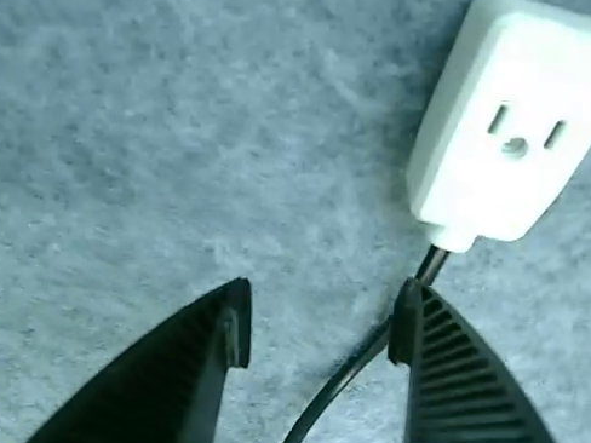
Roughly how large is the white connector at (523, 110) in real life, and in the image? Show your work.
Physical span ≈ 5.7 cm
Opposite edges: (463, 250), (566, 11)
Apparent span = √((566 − 463)² + (250 − 11)²) = 260 px
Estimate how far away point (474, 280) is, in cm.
15.4
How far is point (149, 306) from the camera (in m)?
0.164
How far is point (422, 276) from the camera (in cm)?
14.5
